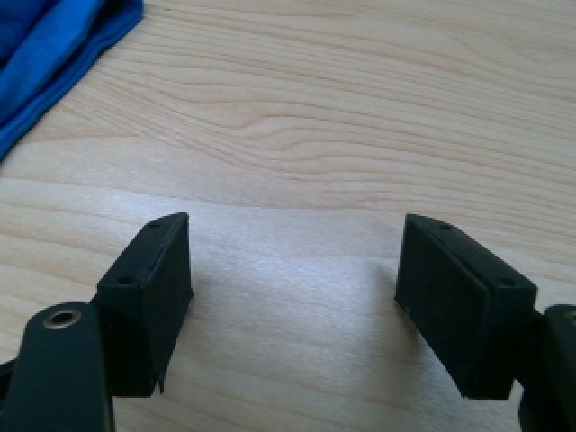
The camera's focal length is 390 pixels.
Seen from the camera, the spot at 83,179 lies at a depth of 121 millimeters.
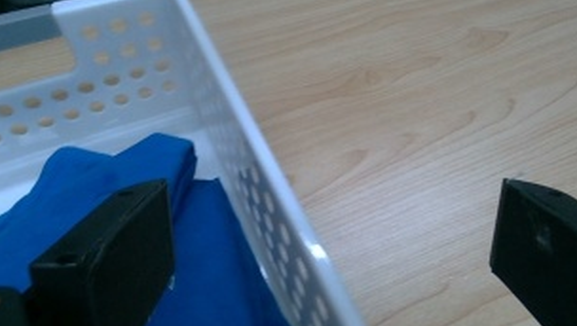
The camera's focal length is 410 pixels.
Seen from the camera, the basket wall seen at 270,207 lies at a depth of 159 millimeters.
